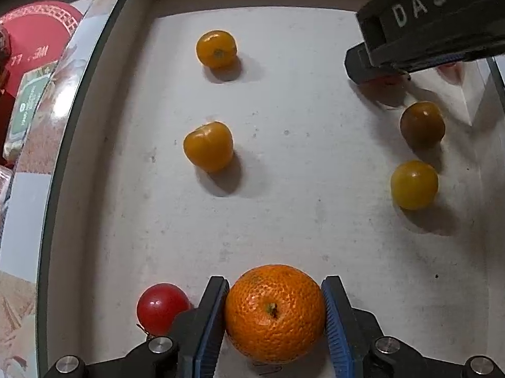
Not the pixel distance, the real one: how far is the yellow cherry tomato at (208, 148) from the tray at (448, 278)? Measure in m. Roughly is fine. I get 0.12 m.
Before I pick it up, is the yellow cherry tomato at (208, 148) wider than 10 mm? Yes
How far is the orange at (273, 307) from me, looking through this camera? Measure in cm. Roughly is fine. Roughly 10 cm from the viewpoint.
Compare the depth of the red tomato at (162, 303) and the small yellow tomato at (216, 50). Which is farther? It would be the small yellow tomato.
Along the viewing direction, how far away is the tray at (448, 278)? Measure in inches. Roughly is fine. It's 5 in away.
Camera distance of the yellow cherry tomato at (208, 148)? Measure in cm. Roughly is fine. 13 cm or so.
